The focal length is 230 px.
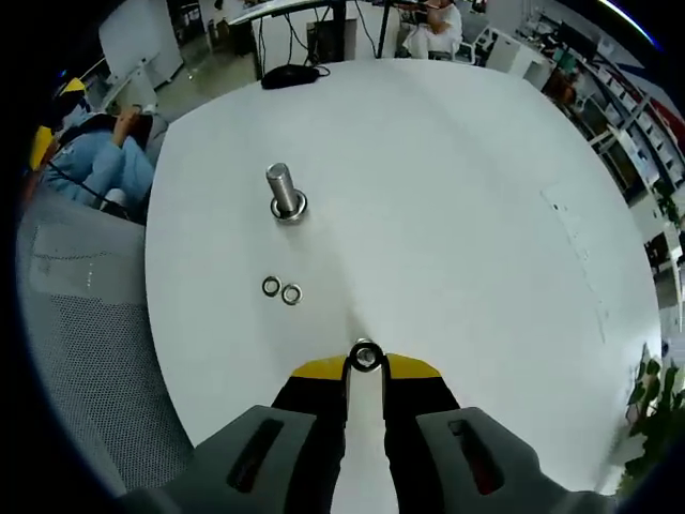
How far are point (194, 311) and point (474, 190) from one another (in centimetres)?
35.1

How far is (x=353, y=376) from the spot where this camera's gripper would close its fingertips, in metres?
0.07

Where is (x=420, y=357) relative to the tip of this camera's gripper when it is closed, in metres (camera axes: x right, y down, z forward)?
(0.042, 0.035, 0.054)

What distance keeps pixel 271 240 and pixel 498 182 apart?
0.977 feet

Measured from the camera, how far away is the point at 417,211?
0.764ft

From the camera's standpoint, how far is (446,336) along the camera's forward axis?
18.9 cm

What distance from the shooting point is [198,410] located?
14.4 centimetres

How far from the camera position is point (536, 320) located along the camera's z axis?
197mm

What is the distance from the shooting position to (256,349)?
0.576 ft

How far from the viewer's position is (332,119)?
0.28 m

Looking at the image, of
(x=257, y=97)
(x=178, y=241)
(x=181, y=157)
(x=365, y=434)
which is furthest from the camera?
(x=257, y=97)

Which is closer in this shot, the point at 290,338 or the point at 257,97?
the point at 290,338

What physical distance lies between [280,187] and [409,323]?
162mm

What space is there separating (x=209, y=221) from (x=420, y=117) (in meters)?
0.33

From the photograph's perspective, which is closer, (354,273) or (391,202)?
(354,273)

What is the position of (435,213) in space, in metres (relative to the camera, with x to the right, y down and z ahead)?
(0.082, -0.046, 0.234)

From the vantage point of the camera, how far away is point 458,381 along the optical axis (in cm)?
17.4

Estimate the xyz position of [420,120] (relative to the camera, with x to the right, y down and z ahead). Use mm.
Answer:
(92, -207, 294)

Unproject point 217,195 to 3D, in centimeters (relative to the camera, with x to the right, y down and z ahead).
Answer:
(-17.3, -7.3, 22.9)

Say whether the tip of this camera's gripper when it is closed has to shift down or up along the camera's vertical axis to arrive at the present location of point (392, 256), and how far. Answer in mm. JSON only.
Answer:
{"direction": "up", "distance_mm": 55}

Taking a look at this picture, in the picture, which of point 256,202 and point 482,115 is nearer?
point 256,202

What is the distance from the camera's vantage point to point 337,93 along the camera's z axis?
1.019 feet

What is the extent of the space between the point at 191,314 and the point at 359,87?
16.74 inches

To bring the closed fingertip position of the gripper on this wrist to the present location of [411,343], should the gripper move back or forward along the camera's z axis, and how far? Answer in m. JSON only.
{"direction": "forward", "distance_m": 0.059}

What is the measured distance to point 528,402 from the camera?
16.2cm

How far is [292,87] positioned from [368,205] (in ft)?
1.00

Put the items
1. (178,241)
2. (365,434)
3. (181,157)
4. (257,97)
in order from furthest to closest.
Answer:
1. (257,97)
2. (181,157)
3. (178,241)
4. (365,434)
